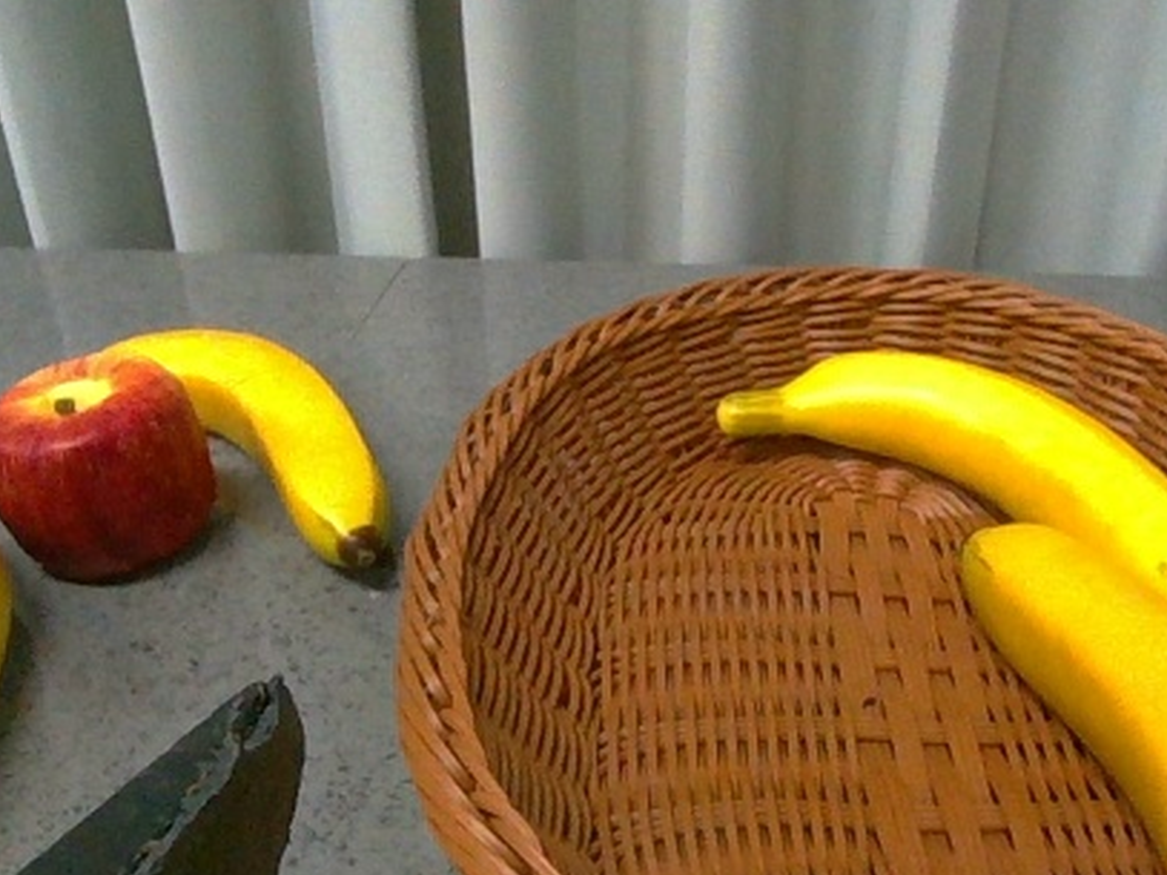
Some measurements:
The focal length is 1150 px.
Between the slim banana @ (262, 397) and the apple, the object deeper in the scene is the slim banana.
As the crow flies, the slim banana @ (262, 397) to the apple @ (96, 460) is 3 inches.
